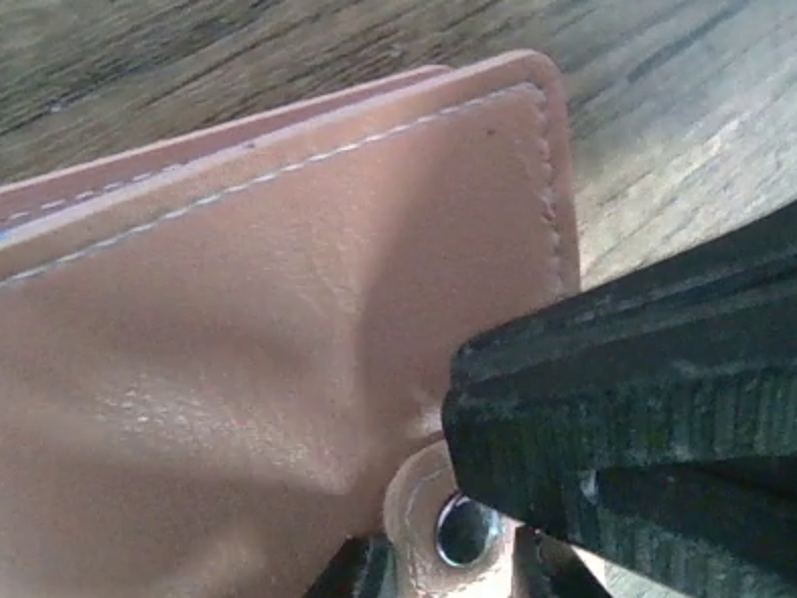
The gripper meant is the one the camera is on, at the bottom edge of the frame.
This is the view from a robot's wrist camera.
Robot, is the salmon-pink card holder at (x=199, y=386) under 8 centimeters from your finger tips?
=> Yes.
